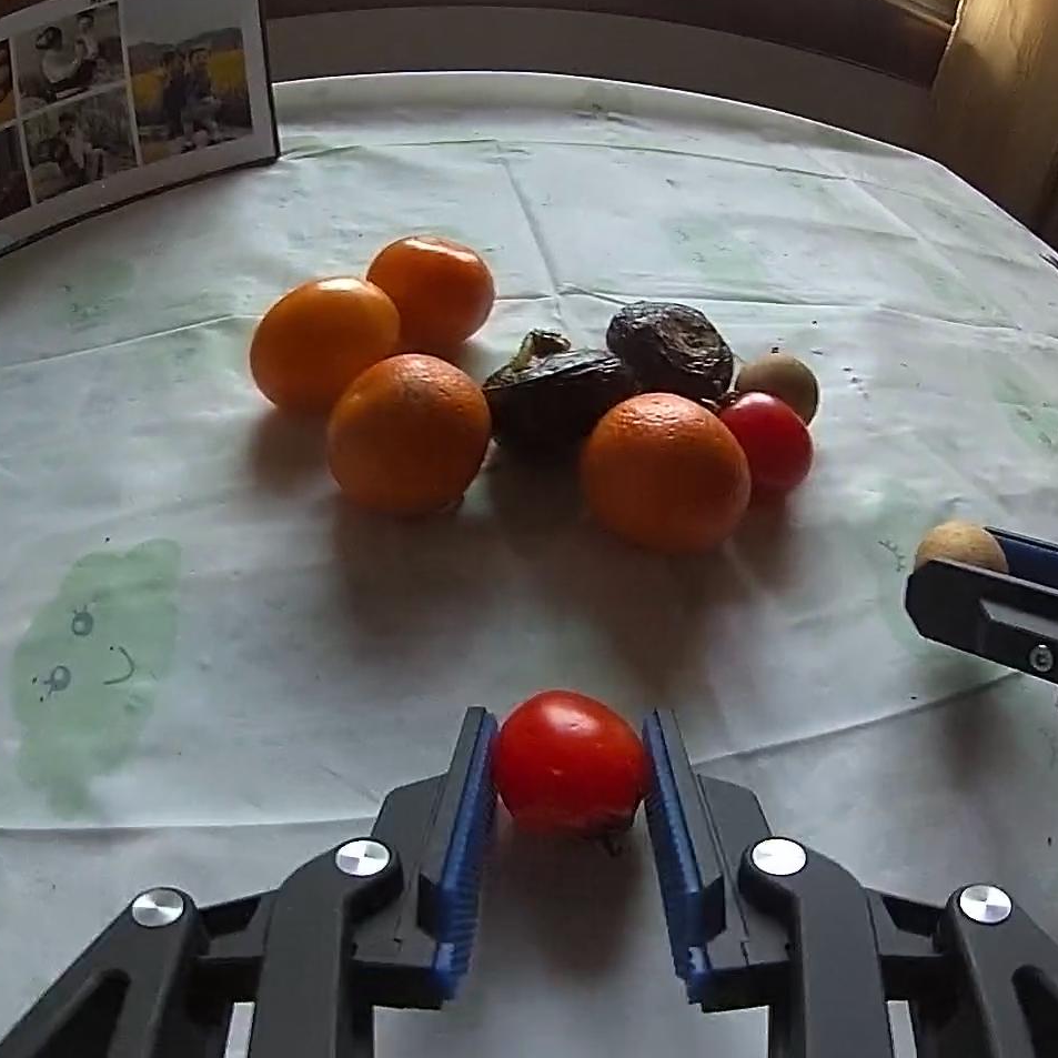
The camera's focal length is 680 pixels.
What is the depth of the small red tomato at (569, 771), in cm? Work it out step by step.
Actual size ≈ 2.4 cm
Endpoints: (555, 834), (587, 696)
Size in the image = √((587 − 555)² + (834 − 696)²) = 142 px
Depth = focal length × actual size / size in the image = 680 × 2.4 / 142 = 11.5 cm
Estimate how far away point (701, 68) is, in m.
0.635
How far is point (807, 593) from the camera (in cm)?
16.3
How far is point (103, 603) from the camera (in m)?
0.135
